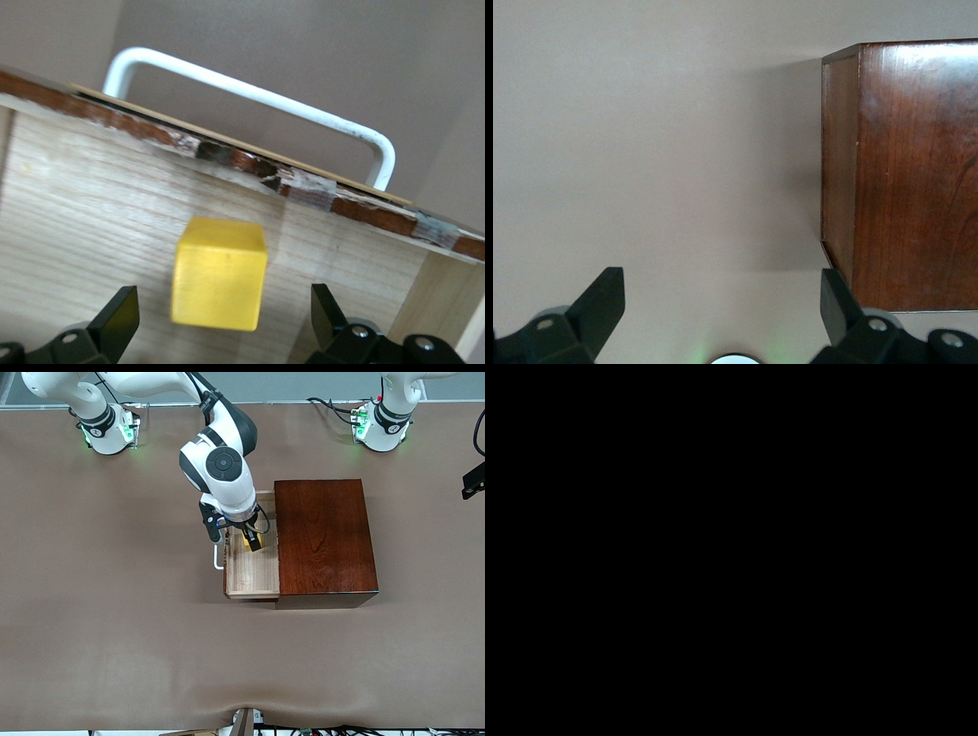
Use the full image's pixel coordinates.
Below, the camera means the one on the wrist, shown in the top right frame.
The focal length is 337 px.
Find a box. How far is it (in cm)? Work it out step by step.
Location: (922, 173)
Edge pixels: (919, 41), (919, 309)
Size in pixels = 309 - 41 = 268 px
Actual size ≈ 33.6 cm
Depth = focal length * actual size / size in pixels = 337 * 33.6 / 268 = 42.3 cm
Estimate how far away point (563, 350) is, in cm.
8.8
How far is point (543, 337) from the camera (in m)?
0.10
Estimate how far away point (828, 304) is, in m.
0.14
